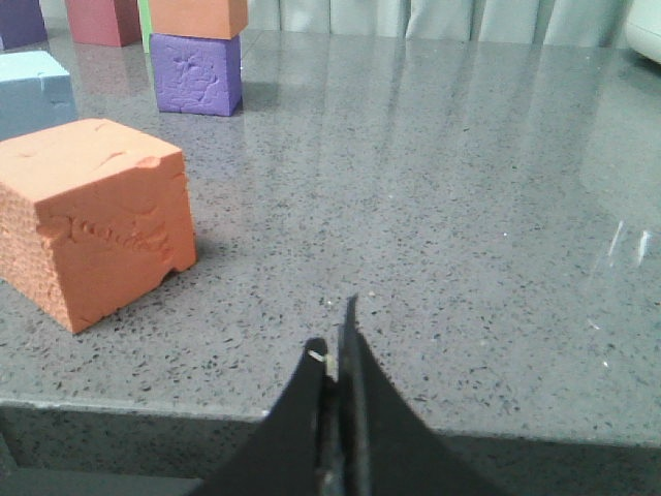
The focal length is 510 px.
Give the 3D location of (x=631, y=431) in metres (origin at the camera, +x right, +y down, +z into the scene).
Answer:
(0.104, 0.067, 0.176)

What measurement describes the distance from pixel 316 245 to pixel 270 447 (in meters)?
0.192

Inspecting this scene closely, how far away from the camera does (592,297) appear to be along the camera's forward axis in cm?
23.7

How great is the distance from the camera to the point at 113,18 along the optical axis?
57.1cm

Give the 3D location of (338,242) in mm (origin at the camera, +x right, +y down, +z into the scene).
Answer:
(6, 3, 266)

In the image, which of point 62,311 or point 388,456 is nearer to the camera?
point 388,456

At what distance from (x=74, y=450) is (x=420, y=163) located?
0.265 m

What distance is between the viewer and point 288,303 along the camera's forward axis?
0.735 ft

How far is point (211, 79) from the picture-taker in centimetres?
39.9

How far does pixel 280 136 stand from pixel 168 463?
10.13 inches

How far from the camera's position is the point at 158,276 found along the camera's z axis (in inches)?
8.85

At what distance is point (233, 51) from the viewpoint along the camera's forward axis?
40.5 cm

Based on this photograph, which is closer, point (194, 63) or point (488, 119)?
point (194, 63)

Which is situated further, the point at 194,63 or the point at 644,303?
the point at 194,63

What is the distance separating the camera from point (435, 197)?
0.313 metres

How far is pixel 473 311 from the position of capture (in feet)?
0.738

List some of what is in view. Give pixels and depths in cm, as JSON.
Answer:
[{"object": "pebbly block", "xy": [31, 70], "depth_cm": 29.8}]

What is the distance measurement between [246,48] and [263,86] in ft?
0.506
